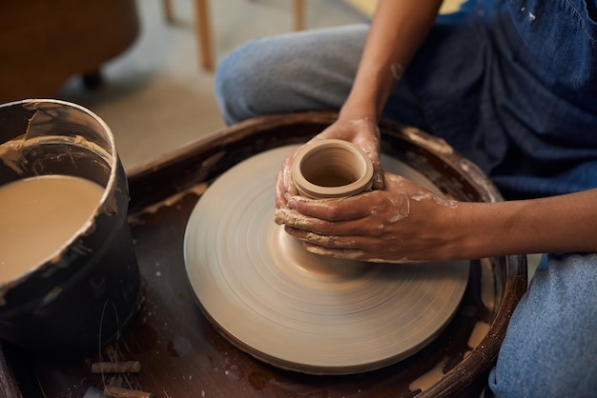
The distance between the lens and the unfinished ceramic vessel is 93 centimeters.
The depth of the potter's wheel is 92 centimeters.
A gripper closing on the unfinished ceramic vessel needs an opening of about 8 centimeters.
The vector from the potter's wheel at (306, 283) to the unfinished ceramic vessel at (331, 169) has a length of 12 centimeters.
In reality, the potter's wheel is 28 centimeters wide.
